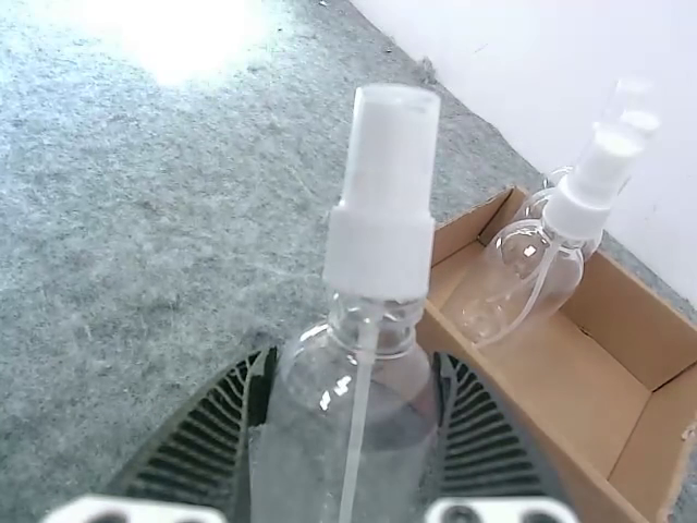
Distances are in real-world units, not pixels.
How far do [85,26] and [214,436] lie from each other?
0.459 m

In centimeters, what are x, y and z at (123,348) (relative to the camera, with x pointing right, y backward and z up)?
(-11.6, -24.4, -4.2)

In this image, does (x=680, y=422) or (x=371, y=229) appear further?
(x=680, y=422)

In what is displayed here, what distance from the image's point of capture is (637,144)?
195mm

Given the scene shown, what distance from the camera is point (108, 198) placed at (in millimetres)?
304

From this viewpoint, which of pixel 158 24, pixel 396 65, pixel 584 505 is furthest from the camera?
pixel 396 65

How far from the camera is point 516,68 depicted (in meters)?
0.558

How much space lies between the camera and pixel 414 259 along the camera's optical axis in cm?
9.9

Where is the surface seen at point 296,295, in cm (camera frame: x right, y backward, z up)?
(-3.9, -30.6, -2.0)

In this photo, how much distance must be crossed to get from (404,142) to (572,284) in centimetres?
18.7

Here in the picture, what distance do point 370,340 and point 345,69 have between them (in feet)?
1.718

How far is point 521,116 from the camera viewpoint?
567mm

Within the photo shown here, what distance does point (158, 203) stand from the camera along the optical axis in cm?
31.7

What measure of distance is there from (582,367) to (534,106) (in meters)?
0.325

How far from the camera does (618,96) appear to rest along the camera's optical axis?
0.912 ft

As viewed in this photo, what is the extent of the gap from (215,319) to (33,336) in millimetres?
84

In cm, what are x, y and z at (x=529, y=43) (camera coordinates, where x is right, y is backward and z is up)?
(18.7, -53.8, 24.0)

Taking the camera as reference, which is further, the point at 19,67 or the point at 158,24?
the point at 158,24

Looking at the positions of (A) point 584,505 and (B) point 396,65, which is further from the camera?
(B) point 396,65

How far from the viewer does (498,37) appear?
0.566m

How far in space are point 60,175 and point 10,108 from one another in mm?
74

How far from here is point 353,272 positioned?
0.326 ft

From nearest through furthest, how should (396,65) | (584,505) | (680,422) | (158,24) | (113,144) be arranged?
1. (584,505)
2. (680,422)
3. (113,144)
4. (158,24)
5. (396,65)
